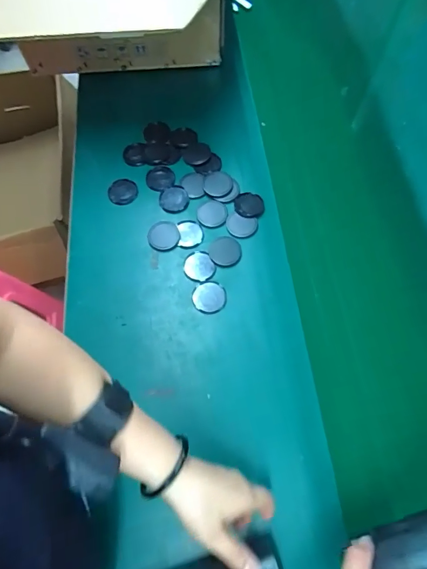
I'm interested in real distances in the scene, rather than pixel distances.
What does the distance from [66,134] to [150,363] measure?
3.382 ft

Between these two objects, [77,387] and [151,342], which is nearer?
[77,387]

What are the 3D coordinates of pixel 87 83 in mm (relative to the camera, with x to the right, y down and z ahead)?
(-264, -423, 769)

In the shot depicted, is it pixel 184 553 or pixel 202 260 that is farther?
pixel 202 260

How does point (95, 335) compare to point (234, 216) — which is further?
point (234, 216)

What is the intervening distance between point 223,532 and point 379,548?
155mm

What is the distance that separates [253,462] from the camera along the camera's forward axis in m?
0.499

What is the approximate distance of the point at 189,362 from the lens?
534mm

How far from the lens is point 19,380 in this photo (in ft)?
1.011

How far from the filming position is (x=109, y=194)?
2.112 ft

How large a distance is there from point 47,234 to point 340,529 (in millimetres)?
937

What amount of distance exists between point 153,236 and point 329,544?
470 millimetres

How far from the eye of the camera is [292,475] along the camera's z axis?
485 mm

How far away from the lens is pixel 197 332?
1.815 feet

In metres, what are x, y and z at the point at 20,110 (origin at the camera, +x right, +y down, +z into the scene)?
(-0.713, -0.645, 1.363)

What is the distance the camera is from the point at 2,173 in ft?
4.556

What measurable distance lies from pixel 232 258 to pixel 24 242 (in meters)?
0.703

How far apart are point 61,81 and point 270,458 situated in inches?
51.24

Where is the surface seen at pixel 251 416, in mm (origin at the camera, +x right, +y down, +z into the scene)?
(51, 175, 516)

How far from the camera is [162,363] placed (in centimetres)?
53.4

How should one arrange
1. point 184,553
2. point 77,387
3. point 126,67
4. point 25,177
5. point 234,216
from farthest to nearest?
point 25,177 → point 126,67 → point 234,216 → point 184,553 → point 77,387

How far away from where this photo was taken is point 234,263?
59.5 centimetres

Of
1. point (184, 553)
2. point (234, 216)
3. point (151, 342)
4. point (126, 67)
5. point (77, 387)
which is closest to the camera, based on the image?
point (77, 387)
